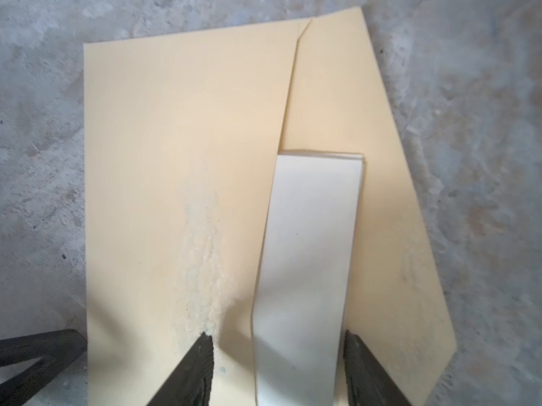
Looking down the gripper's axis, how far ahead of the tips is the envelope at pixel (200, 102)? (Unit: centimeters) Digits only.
5.4
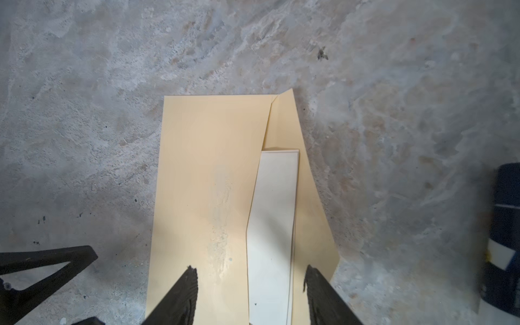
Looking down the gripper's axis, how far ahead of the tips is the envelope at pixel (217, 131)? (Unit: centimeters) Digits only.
10.2
